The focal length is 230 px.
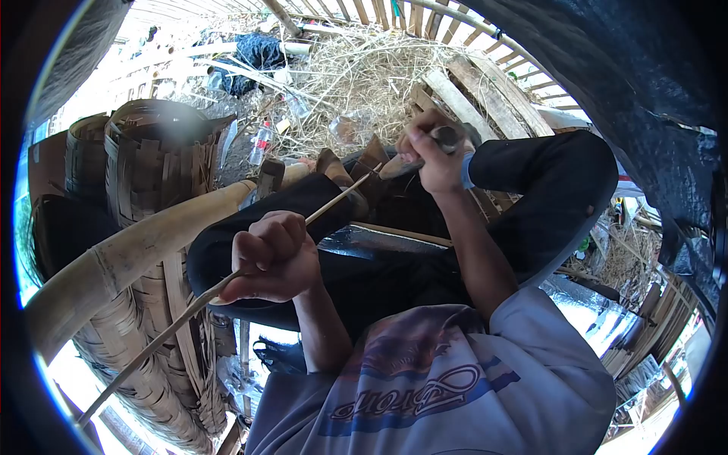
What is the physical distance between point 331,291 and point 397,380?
0.184m

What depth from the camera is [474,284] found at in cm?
31.7

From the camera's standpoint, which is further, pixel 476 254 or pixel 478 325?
pixel 478 325

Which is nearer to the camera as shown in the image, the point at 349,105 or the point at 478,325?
the point at 478,325

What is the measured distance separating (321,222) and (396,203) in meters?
0.366

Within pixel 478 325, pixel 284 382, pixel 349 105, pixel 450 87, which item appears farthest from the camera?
pixel 349 105

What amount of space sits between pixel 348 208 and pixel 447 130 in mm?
368

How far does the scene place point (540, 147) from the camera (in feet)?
0.989

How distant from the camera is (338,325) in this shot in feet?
0.984

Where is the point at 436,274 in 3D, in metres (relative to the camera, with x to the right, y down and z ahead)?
(0.121, 0.097, 0.426)

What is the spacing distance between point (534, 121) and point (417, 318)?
80.2 centimetres

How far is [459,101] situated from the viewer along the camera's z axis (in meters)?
0.656

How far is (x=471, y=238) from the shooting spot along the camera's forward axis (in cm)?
29.2

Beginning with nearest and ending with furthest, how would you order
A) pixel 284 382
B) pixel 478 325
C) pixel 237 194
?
pixel 284 382 → pixel 478 325 → pixel 237 194

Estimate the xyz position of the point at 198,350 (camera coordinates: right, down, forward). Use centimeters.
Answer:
(-59.5, 43.2, 53.7)

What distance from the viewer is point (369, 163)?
2.086 feet

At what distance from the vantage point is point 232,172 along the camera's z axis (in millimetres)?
1085

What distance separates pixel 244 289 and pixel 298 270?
0.189ft

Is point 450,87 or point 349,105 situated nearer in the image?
point 450,87

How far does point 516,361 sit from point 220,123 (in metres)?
0.805

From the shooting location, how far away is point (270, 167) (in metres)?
0.510

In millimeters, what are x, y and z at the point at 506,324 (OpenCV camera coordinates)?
(189, 142, 266)

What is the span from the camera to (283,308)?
264 millimetres
